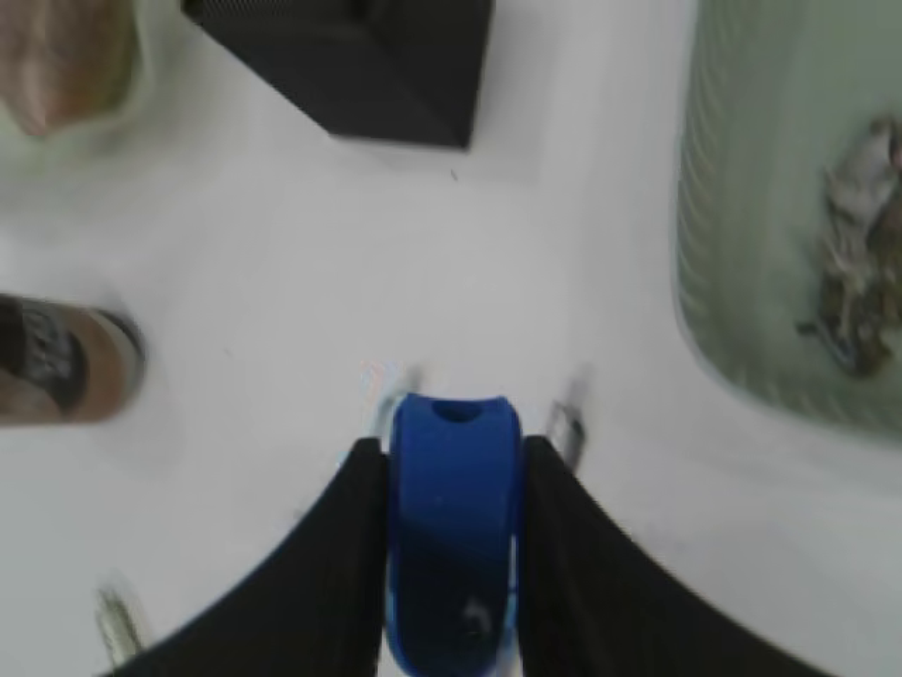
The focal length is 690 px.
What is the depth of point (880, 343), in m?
0.257
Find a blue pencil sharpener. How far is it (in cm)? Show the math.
Position in the image: (451, 529)
Opposite edges: (388, 535), (518, 536)
Size in the image = sqrt((518 - 388)^2 + (536 - 535)^2) = 130 px
Physical size ≈ 1.9 cm
Distance = focal length * physical size / size in the image = 690 * 1.9 / 130 = 10.1 cm
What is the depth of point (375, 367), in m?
0.322
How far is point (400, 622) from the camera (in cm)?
10.0
